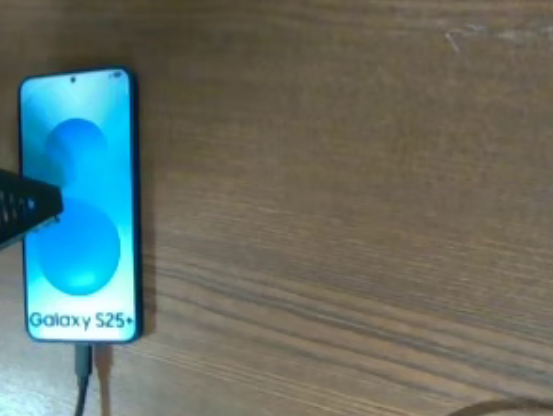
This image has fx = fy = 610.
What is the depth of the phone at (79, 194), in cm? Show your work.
Real size ~ 15.8 cm
Opposite edges: (77, 73), (83, 342)
Size in pixels = sqrt((83 - 77)**2 + (342 - 73)**2) = 269 px
Depth = focal length * real size / size in pixels = 610 * 15.8 / 269 = 35.8 cm
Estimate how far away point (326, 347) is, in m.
0.315
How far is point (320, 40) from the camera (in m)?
0.313
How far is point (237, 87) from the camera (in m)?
0.331
